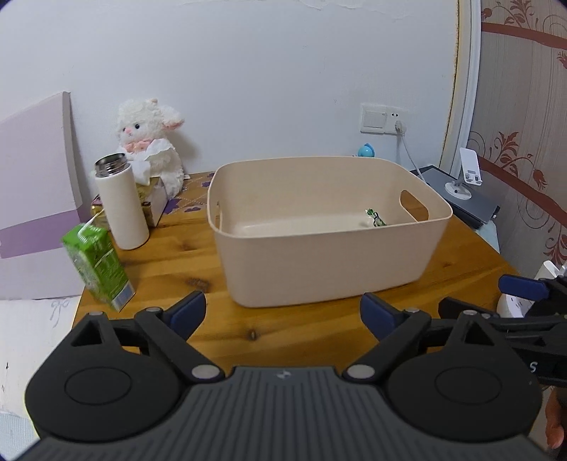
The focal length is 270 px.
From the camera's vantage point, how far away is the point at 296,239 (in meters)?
0.24

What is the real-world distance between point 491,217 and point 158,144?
91.2 cm

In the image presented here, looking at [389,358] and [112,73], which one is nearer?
[389,358]

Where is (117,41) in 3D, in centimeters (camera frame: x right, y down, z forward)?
(-39.2, -44.6, 40.4)

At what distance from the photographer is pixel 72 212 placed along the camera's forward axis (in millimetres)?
500

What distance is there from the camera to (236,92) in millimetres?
580

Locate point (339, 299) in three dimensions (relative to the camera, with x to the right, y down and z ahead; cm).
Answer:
(7.1, 8.9, 33.0)

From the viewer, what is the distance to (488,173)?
729mm

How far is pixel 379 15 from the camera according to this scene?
527 millimetres

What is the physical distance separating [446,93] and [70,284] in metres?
1.39

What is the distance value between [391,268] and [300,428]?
291 millimetres

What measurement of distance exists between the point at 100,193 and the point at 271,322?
319mm

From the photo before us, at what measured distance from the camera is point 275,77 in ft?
1.92

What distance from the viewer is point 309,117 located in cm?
67.2

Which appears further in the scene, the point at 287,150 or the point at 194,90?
the point at 287,150

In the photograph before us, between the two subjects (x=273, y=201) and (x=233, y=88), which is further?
(x=233, y=88)

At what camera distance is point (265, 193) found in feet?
1.42

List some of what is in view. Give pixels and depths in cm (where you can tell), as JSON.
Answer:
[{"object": "wooden table", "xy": [177, 262], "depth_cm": 38.4}, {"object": "beige plastic bin", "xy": [319, 262], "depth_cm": 26.7}, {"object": "green carton", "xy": [97, 264], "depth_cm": 25.1}, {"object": "white flask", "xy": [122, 201], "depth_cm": 35.5}, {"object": "tissue box", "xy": [152, 201], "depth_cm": 44.3}, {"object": "green wrapped packet", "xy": [375, 217]}]
